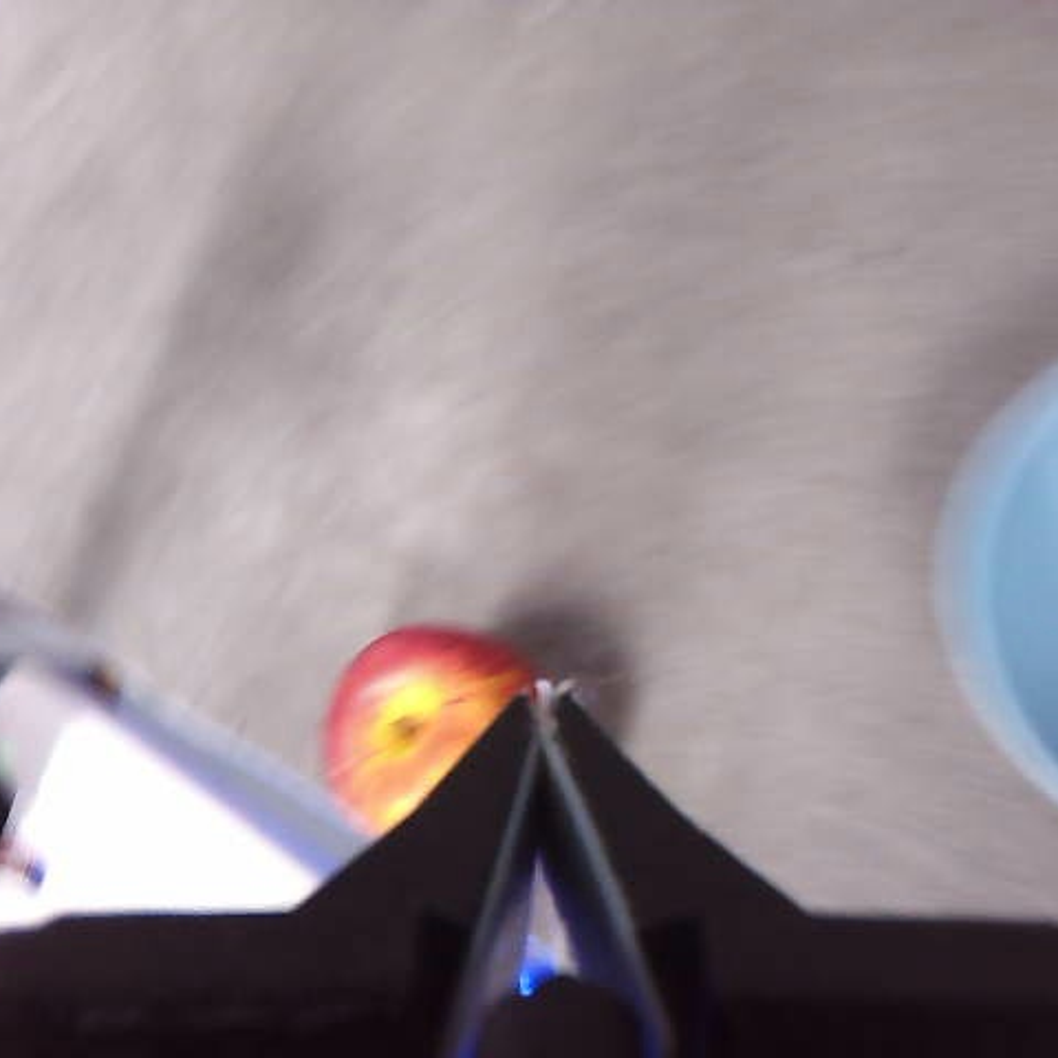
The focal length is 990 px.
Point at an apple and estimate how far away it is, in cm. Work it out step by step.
Pixel: (424, 688)
Edges: (333, 789), (476, 633)
Apparent size = √((476 − 333)² + (789 − 633)²) = 212 px
Physical size ≈ 6.8 cm
Distance = focal length × physical size ÷ apparent size = 990 × 6.8 ÷ 212 = 31.8 cm
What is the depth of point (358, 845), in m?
0.402
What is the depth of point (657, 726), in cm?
33.8
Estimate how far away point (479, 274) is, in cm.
43.0
